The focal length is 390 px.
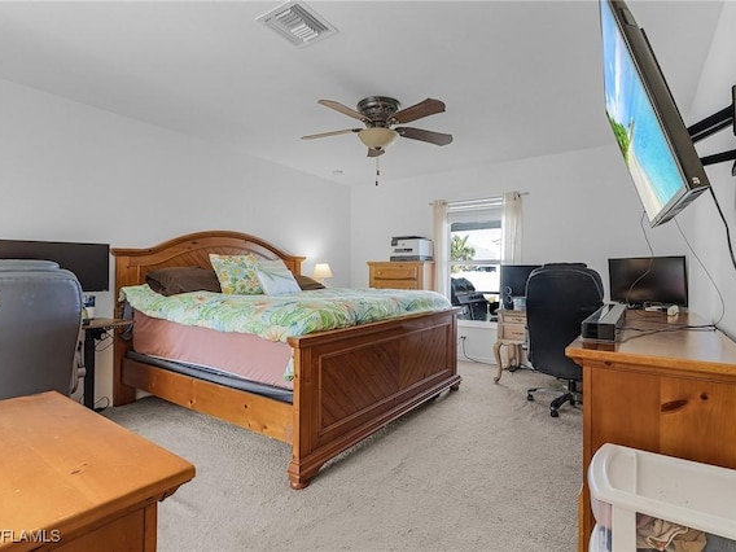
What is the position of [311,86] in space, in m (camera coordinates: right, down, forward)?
(-0.38, -1.31, 2.73)

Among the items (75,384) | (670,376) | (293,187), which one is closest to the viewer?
(670,376)

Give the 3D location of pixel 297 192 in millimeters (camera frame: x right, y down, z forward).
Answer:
(-891, -1066, 5064)

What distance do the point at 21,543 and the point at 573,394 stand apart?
3.42m

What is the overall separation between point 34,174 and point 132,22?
1559mm

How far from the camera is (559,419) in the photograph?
2.90 metres

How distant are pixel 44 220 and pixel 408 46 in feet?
9.34

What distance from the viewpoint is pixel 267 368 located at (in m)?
2.29

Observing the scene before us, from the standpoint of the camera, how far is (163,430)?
278 centimetres

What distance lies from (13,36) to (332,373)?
8.49 ft

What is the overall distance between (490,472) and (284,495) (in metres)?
1.11

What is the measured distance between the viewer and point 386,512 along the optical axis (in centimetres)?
181

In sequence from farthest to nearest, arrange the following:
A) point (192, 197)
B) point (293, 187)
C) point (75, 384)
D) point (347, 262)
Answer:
1. point (347, 262)
2. point (293, 187)
3. point (192, 197)
4. point (75, 384)

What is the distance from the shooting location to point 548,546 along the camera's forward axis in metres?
1.56

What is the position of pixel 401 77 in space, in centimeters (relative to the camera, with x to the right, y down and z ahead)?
(22, -131, 258)

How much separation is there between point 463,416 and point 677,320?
158 centimetres

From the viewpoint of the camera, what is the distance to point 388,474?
2.14m

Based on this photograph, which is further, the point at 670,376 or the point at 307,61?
the point at 307,61

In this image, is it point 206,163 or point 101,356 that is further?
point 206,163

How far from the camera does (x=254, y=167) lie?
451 cm

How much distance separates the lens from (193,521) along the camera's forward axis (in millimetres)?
1778

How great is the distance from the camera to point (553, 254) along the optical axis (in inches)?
169

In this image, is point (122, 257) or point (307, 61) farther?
point (122, 257)
